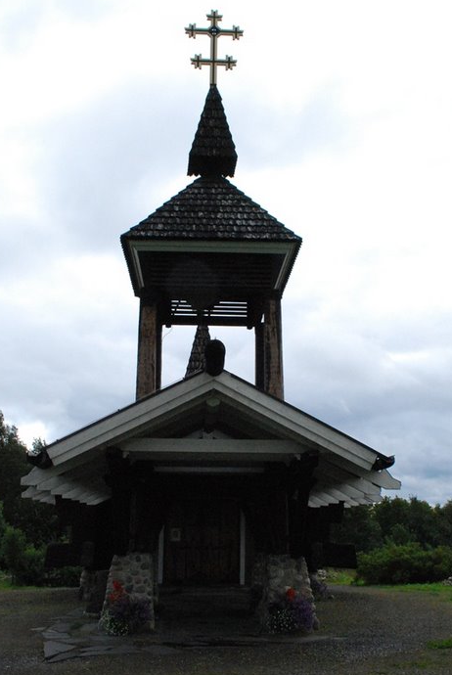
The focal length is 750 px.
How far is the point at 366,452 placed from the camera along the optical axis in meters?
9.20

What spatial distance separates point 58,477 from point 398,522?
37493 millimetres

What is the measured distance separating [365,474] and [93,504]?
4.32 metres

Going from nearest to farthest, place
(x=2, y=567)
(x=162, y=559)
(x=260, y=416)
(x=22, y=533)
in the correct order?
1. (x=260, y=416)
2. (x=162, y=559)
3. (x=22, y=533)
4. (x=2, y=567)

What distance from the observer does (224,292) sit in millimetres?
13550

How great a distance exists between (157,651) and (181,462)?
2651 millimetres

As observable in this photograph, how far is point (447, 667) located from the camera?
7587mm

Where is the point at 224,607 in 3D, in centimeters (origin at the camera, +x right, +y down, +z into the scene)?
(-2, 464, 1266)

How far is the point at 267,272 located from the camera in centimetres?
1320

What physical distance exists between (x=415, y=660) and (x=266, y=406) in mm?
3277

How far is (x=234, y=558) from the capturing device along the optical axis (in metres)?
15.8

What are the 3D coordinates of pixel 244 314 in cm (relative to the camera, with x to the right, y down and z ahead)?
(36, -45, 1514)

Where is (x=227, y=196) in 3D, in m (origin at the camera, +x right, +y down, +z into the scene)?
(0.02, -2.59, 14.00)

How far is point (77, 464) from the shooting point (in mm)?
9384

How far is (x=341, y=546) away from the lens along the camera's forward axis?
38.7 feet

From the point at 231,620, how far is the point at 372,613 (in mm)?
2661

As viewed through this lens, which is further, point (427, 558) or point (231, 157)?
point (427, 558)

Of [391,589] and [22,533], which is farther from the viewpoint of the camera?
[22,533]

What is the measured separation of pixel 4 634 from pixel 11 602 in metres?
5.33

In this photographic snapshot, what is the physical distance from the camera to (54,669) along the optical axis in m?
7.85

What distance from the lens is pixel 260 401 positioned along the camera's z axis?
29.6 ft

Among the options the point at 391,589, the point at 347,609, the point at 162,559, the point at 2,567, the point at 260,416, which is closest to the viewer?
the point at 260,416

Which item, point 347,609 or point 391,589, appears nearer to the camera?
point 347,609
